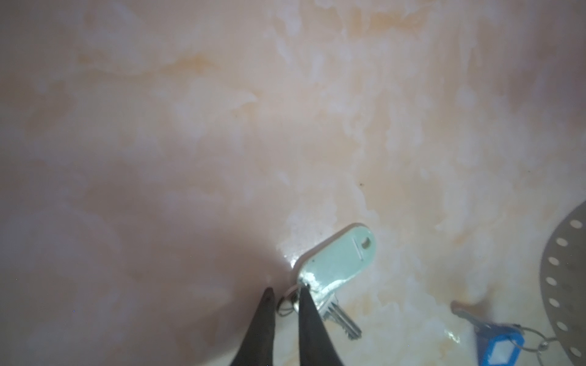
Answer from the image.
**If I'm looking through this camera, how far away is the mint green tag at x=339, y=259 in centimetres? A rough figure will do. Digits only.**
11

**What distance is point x=275, y=215 from the camera at in centimetres? A rough figure will do. Digits only.**
10

**When you look at this photo, can you tell me which of the two, the silver key at x=340, y=320 or point x=62, y=329, is positioned farther away from the camera that took it?**
silver key at x=340, y=320

